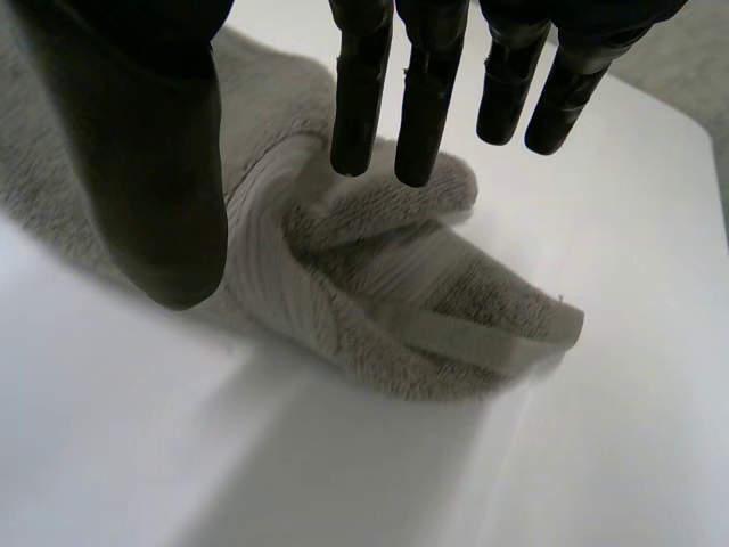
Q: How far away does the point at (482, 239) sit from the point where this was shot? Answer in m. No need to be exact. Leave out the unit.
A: 0.28
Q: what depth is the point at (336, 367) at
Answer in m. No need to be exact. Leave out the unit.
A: 0.19
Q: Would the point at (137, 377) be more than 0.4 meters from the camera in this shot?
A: no
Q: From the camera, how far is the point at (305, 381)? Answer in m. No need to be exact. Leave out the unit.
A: 0.18
